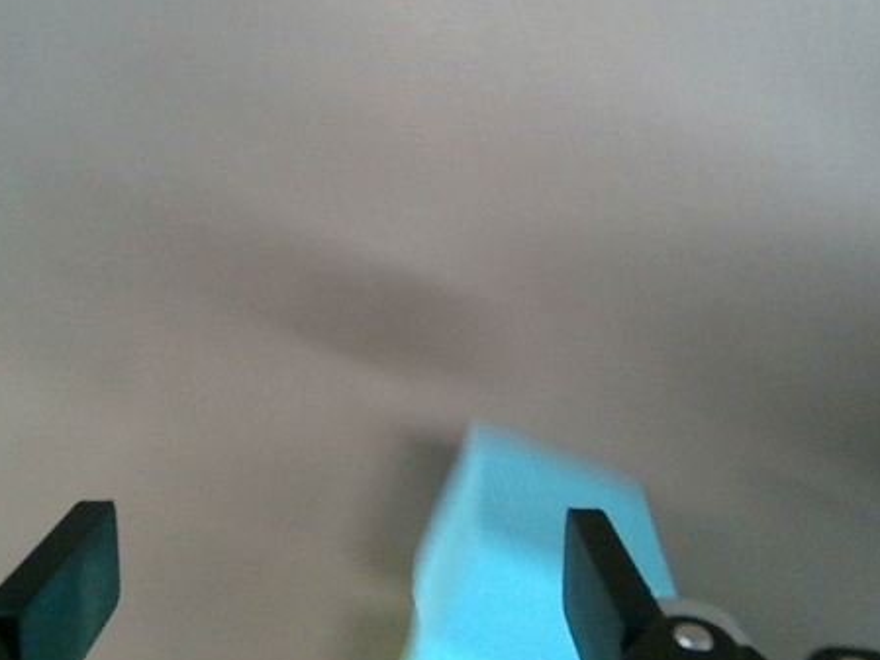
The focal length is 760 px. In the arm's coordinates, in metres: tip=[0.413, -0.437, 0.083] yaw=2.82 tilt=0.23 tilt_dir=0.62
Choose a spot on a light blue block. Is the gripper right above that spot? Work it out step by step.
Light blue block: at (522, 566)
Going straight down, the gripper lands at: (395, 376)
Error right in the picture ≈ 0.039 m
Error up in the picture ≈ -0.023 m
Picture right, in the arm's axes = (cos(yaw), sin(yaw)) = (cos(2.82), sin(2.82)) = (-0.949, 0.316)
Picture up, in the arm's axes = (-sin(yaw), cos(yaw)) = (-0.316, -0.949)
Move = error right * picture right + error up * picture up = 0.039 * (-0.949, 0.316) + (-0.023) * (-0.316, -0.949) = (-0.030, 0.034) m
Goal = tip + move = (0.413, -0.437) + (-0.030, 0.034) = (0.383, -0.403) m
Distance to move = sqrt((-0.030)^2 + 0.034^2) = 0.045 m
Lined up (within 0.02 m)? 0.045 >= 0.02, so no
